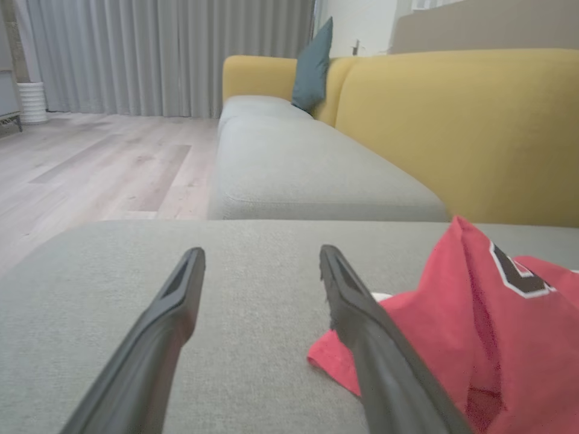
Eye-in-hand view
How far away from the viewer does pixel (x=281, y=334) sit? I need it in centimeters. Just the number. 25.6
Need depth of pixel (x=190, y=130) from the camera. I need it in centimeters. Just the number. 286.2
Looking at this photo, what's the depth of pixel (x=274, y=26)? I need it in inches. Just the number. 131.8
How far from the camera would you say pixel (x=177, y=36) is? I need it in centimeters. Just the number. 319.5
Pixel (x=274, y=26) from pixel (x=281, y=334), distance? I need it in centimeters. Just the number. 382.4
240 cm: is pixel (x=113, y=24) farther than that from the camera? Yes.
